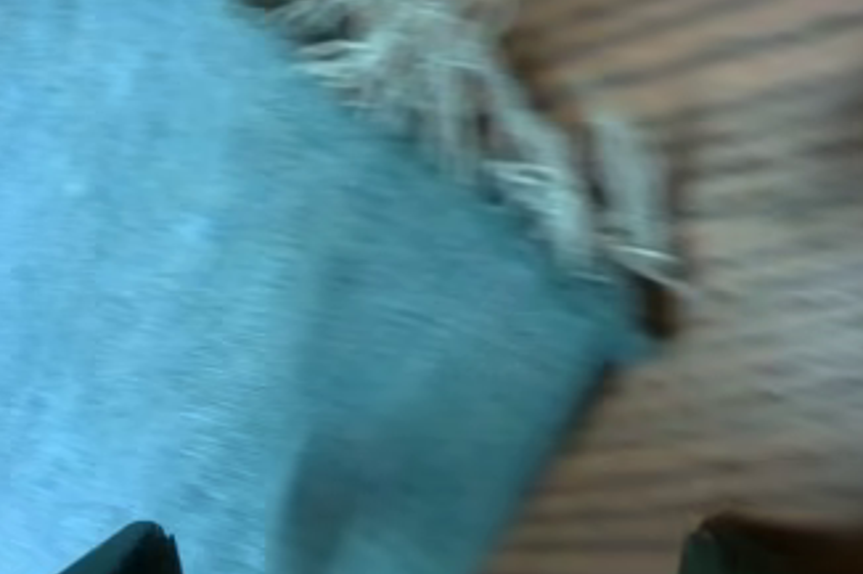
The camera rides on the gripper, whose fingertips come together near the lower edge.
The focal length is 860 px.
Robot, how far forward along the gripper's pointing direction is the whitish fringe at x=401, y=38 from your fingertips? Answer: 0.049m ahead.
